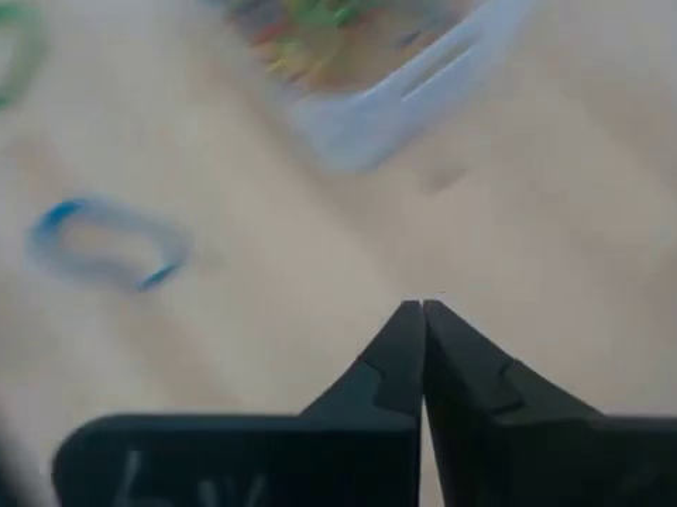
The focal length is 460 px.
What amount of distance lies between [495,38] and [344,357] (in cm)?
19.3

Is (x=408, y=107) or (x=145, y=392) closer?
(x=145, y=392)

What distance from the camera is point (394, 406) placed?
6.0cm

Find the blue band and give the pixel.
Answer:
(107, 242)

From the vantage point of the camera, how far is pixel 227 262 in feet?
0.772

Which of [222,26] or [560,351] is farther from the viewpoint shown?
[222,26]

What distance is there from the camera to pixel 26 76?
0.881 feet

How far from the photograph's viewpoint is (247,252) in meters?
0.236

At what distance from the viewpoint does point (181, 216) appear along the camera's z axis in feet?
0.797

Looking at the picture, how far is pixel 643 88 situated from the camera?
0.780 ft

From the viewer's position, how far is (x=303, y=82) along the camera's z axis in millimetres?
253

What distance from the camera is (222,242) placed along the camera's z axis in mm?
238

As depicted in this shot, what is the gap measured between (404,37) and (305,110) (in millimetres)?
69

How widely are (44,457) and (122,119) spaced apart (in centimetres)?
17.1

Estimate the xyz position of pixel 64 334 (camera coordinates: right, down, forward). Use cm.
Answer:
(-13.3, 3.9, 23.4)

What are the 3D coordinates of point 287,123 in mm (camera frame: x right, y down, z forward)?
(-27, -70, 249)

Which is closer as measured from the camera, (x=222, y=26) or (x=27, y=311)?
(x=27, y=311)

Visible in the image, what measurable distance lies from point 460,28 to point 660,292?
0.579 ft
